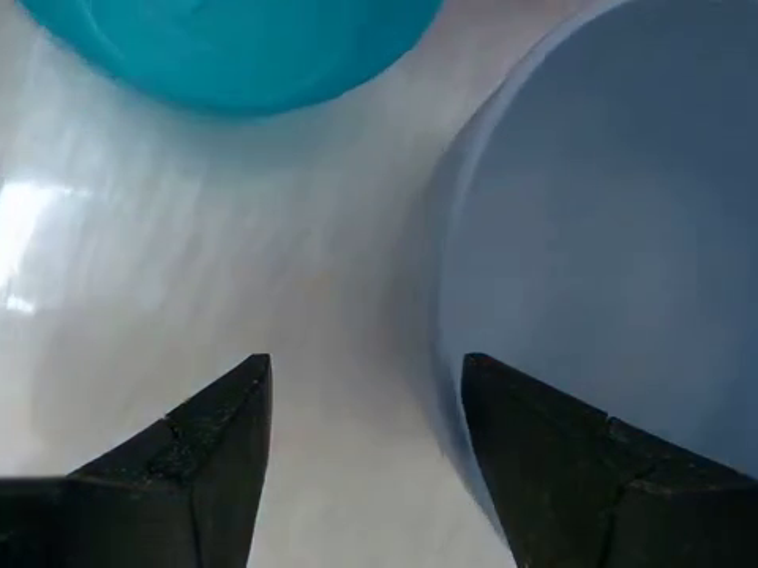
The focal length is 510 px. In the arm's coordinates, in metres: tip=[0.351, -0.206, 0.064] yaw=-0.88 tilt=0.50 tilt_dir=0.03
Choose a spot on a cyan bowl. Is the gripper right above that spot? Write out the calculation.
Cyan bowl: pixel (231, 49)
Going straight down, the gripper lands at: (289, 352)
Gap right in the picture: about -0.022 m
Gap up in the picture: about 0.097 m
Picture right, in the arm's axes = (cos(yaw), sin(yaw)) = (cos(-0.88), sin(-0.88)) = (0.637, -0.771)
Picture up, in the arm's axes = (-sin(yaw), cos(yaw)) = (0.771, 0.637)
Move = gap right * picture right + gap up * picture up = -0.022 * (0.637, -0.771) + 0.097 * (0.771, 0.637) = (0.061, 0.079) m
New position = tip + move = (0.351, -0.206) + (0.061, 0.079) = (0.412, -0.127) m
Distance to move = sqrt(0.061^2 + 0.079^2) = 0.100 m
Lined up (within 0.02 m)? 0.100 >= 0.02, so no
